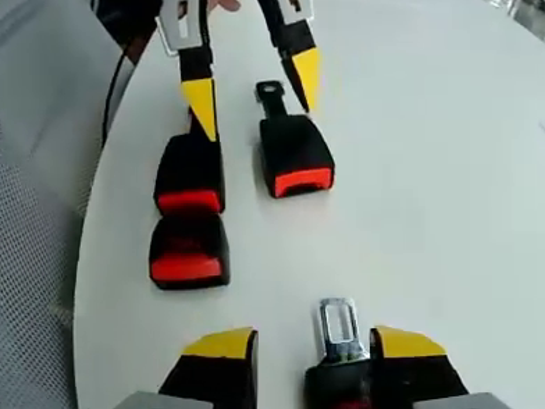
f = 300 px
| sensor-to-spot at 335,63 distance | 357 mm |
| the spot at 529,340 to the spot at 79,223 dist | 399 mm |
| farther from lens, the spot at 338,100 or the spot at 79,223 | the spot at 338,100 |
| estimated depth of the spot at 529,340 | 149 mm |
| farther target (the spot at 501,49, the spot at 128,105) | the spot at 501,49 |
